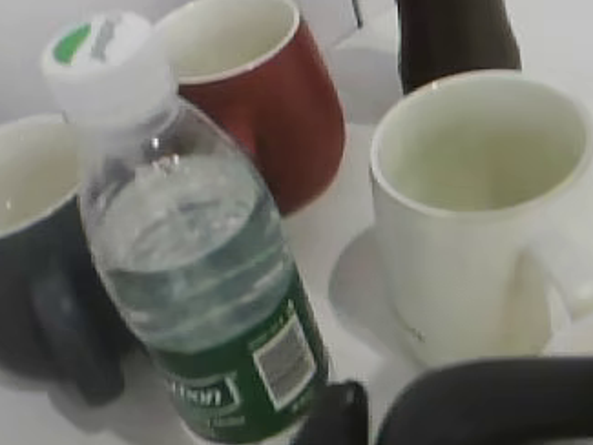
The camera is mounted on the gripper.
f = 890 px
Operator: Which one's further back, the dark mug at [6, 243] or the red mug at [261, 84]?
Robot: Comparing the red mug at [261, 84] and the dark mug at [6, 243], the more distant object is the red mug.
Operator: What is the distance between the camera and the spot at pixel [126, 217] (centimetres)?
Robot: Seen from the camera, the spot at pixel [126, 217] lies at a depth of 25.9 cm.
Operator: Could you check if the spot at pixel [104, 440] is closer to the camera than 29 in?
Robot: Yes.
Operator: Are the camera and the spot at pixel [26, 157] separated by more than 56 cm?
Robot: No.
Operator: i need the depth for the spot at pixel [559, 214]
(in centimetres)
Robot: Relative to the camera, the spot at pixel [559, 214] sits at a depth of 28.0 cm.
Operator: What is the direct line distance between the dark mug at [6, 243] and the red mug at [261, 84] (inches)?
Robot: The 3D distance between the dark mug at [6, 243] and the red mug at [261, 84] comes to 5.0 in.
